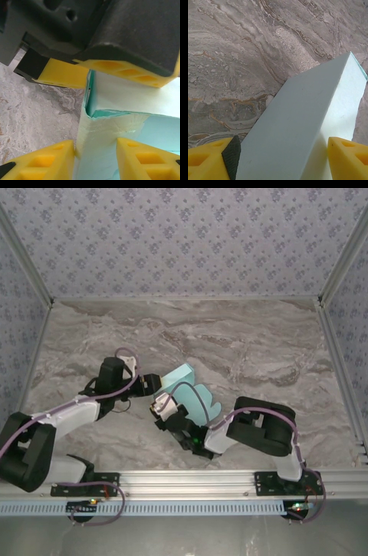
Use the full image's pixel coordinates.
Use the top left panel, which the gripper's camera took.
the box near <153, 97> offset from gripper (L/R)	right by 0.033 metres
camera depth of the box near <153, 97>	0.084 metres
vertical aim offset for the box near <153, 97>, gripper frame	up by 0.032 metres
